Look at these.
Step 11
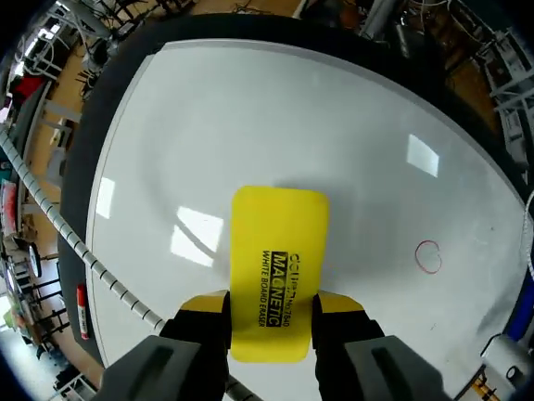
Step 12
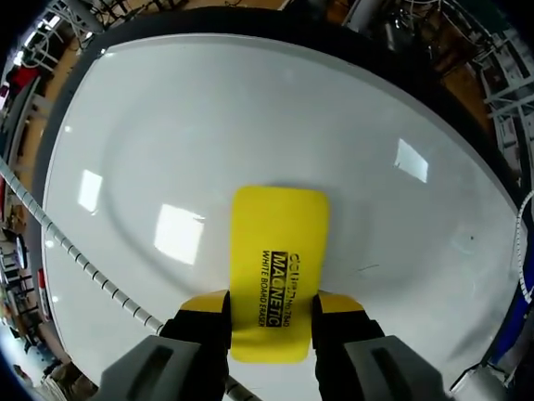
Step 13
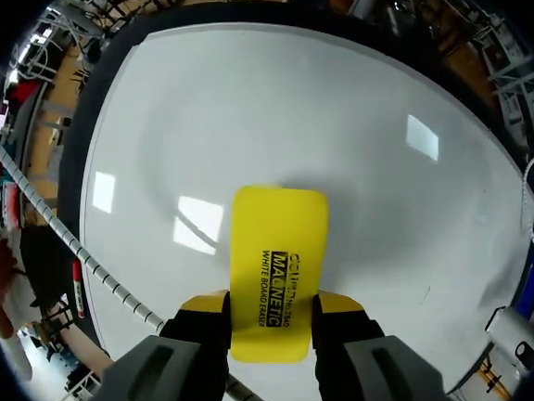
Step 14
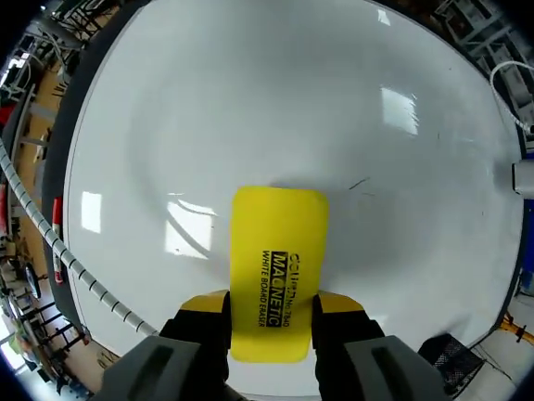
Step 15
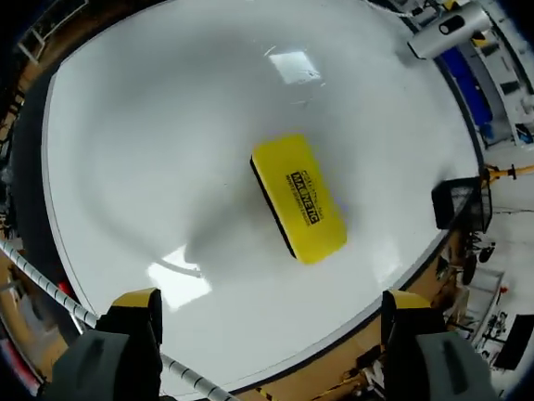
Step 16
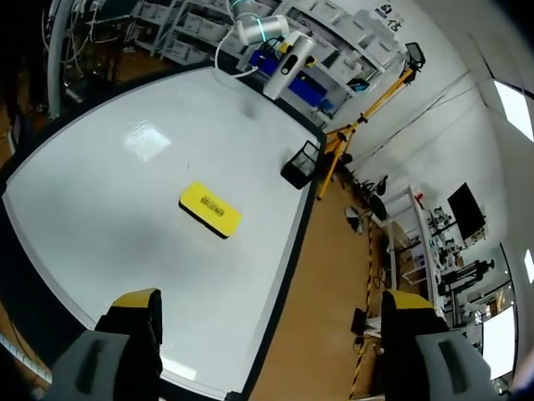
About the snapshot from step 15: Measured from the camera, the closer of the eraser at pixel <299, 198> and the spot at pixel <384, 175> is the eraser at pixel <299, 198>.
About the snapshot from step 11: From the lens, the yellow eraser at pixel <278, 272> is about 9.1 centimetres away.
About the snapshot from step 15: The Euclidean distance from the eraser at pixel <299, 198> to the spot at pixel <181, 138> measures 12.3 centimetres.
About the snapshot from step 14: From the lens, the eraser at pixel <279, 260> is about 9.3 centimetres away.
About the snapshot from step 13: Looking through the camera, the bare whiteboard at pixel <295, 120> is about 15.5 centimetres away.
